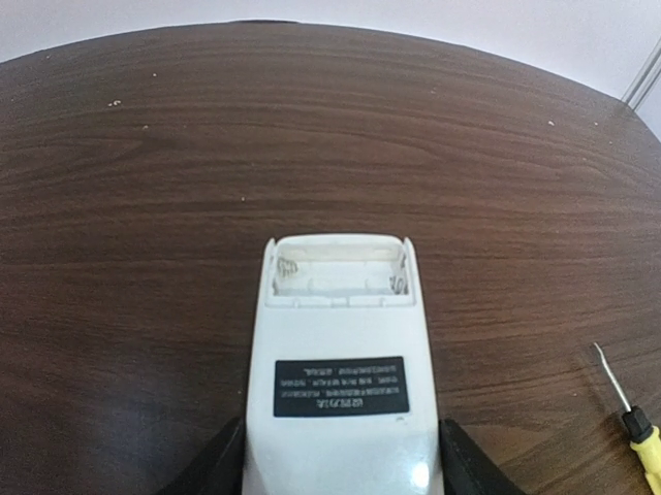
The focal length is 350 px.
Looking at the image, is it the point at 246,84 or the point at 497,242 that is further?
the point at 246,84

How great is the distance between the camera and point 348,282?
119 mm

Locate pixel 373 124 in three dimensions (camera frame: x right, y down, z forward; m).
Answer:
(0.025, -0.098, 0.241)

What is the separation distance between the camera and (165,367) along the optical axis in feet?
0.429

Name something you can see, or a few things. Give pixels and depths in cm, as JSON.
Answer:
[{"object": "remote control", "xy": [339, 351], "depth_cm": 9.7}]

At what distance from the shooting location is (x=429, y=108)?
0.267 meters

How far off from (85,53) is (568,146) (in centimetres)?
53.2

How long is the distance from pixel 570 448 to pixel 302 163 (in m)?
0.222

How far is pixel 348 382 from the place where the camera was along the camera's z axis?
3.60 inches

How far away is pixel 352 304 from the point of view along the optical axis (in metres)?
0.108

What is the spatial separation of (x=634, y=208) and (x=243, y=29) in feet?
1.479

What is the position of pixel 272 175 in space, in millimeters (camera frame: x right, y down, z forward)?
(-40, -48, 198)

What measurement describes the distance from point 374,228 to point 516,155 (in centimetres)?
15.9

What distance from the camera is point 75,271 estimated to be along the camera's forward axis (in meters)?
0.146

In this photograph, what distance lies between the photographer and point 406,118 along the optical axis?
253 millimetres

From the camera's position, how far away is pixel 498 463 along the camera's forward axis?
126 mm

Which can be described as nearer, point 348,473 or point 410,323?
point 348,473

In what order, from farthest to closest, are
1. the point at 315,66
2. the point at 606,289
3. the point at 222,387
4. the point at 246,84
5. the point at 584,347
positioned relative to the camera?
the point at 315,66, the point at 246,84, the point at 606,289, the point at 584,347, the point at 222,387
